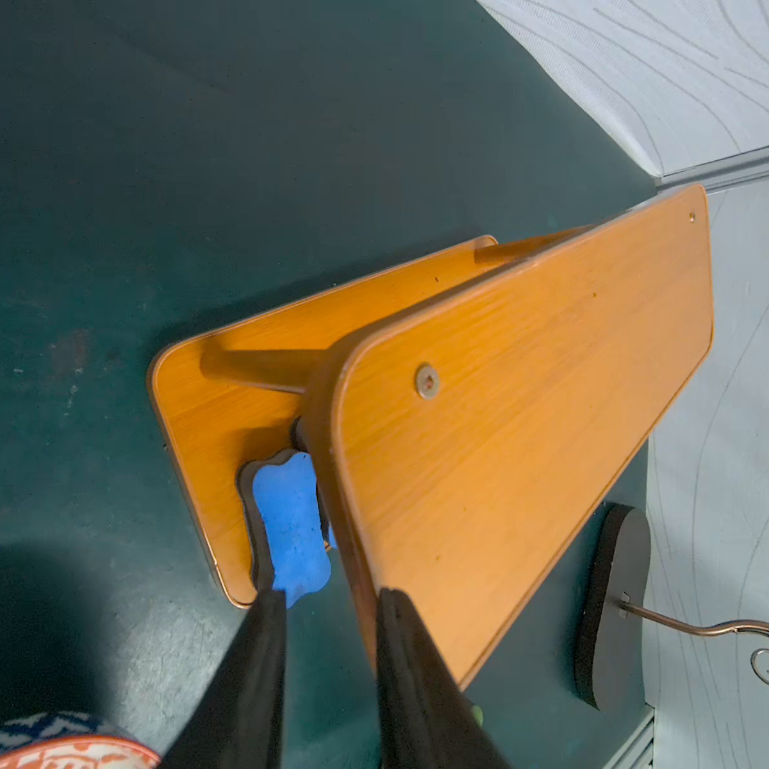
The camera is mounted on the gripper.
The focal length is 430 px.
- Is the closest approach of the TCP's axis to the metal screw at pixel <427, 380> within 1 inch? Answer yes or no.
- No.
- How far to go forward till I'm level with the metal screw at pixel <427, 380>? Roughly is fine.
- ~1 inch.
